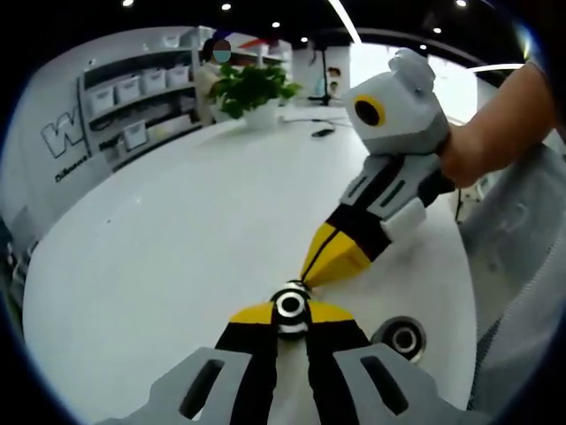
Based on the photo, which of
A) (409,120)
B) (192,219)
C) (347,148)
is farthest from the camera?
(347,148)

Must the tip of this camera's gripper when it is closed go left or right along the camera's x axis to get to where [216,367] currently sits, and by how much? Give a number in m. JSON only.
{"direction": "left", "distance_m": 0.032}

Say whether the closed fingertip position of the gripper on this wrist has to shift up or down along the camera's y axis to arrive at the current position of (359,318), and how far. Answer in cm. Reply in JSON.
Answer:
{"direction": "down", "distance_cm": 2.0}

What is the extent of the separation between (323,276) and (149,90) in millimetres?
2346

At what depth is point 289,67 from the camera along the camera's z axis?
11.242ft

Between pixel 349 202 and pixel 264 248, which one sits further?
pixel 264 248

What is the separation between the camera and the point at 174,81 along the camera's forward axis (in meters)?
1.406

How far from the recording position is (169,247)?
0.199 m

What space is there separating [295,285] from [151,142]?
2.418 m

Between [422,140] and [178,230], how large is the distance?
0.280 meters

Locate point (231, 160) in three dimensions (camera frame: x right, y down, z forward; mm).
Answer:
(-135, -136, 421)

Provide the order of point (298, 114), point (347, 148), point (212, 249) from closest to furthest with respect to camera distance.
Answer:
point (212, 249) < point (347, 148) < point (298, 114)

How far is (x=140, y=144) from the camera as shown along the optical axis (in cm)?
154.7

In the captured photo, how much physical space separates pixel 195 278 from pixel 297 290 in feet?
0.342

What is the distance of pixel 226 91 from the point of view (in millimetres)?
562

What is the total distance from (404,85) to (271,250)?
188mm

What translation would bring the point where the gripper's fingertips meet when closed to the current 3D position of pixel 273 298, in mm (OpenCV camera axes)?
(-14, 0, 12)

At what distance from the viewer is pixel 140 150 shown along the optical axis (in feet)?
4.972

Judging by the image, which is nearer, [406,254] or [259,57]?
[406,254]

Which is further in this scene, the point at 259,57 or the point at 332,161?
the point at 259,57

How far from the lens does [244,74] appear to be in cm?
54.3

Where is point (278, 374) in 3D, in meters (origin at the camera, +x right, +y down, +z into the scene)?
(-0.007, 0.106, 0.094)

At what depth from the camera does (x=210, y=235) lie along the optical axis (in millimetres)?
212

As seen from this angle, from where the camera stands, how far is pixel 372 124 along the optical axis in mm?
120

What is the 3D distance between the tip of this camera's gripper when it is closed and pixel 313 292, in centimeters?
3.7

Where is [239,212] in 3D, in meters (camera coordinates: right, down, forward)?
(-0.065, -0.006, 0.246)
